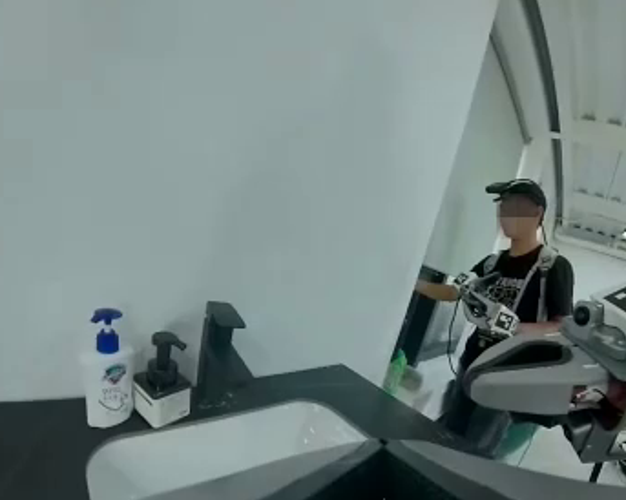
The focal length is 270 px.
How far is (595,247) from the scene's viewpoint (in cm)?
283.6

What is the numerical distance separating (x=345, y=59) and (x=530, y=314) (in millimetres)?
923

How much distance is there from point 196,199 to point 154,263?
11.7 cm

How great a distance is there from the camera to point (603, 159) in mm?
1933

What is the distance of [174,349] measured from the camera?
17.98 inches

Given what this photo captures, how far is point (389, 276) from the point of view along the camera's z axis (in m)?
0.798

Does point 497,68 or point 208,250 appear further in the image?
point 497,68

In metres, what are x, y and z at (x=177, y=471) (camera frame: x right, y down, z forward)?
(-0.238, 0.331, 0.346)

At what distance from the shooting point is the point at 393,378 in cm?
119.2

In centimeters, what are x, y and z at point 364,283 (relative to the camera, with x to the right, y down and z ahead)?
(13.6, 9.0, 73.5)

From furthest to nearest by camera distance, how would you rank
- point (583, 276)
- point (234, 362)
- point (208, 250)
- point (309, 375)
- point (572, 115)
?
point (583, 276)
point (572, 115)
point (309, 375)
point (208, 250)
point (234, 362)

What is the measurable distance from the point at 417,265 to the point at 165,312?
2.427 ft

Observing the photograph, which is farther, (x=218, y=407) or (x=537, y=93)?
(x=537, y=93)

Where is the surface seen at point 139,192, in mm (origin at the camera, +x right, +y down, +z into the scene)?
(-252, -90, 396)

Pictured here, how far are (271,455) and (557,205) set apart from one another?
14.618 feet

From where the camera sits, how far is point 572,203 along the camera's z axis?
2823mm

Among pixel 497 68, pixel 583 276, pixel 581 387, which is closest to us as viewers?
pixel 581 387

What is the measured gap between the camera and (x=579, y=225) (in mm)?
3006

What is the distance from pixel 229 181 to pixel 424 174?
1.919 feet

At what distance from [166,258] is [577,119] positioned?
10.123 feet

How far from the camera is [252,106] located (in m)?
0.471

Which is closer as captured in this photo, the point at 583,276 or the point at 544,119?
the point at 544,119

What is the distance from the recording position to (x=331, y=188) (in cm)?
60.8
